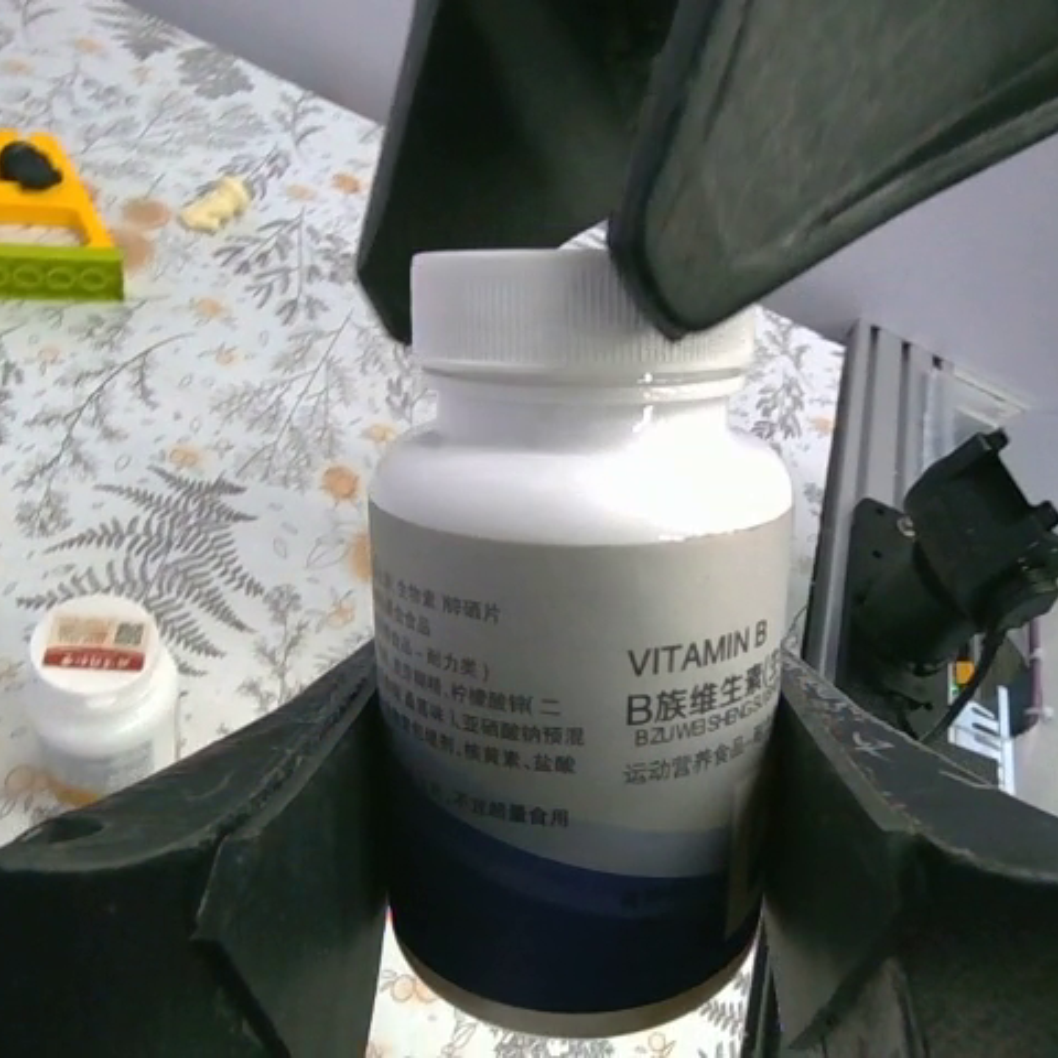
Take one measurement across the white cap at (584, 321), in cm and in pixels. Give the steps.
True size ≈ 1.2 cm
Opposite edges: (584, 250), (584, 380)
Apparent size = 380 − 250 = 130 px
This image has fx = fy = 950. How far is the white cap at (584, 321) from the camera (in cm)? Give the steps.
Depth = focal length × true size / apparent size = 950 × 1.2 / 130 = 8.8 cm
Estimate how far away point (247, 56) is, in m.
0.755
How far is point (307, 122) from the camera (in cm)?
70.5
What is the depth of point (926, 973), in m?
0.069
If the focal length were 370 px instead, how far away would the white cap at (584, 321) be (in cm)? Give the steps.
Depth = focal length × true size / apparent size = 370 × 1.2 / 130 = 3.4 cm
